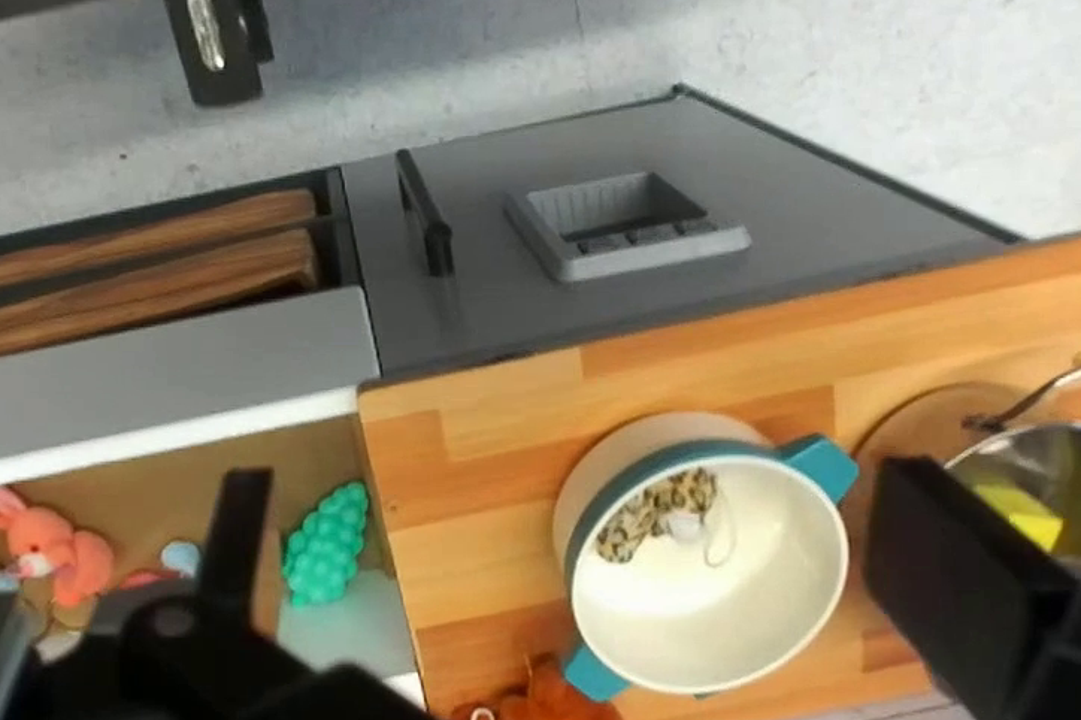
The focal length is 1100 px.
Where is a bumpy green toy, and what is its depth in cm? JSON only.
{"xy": [323, 548], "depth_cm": 62.1}
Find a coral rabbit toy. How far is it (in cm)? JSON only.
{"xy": [57, 548], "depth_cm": 59.6}
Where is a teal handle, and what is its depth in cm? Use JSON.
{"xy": [814, 456], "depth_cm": 44.8}
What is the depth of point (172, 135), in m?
0.971
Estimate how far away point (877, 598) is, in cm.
16.1
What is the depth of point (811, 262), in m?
0.516
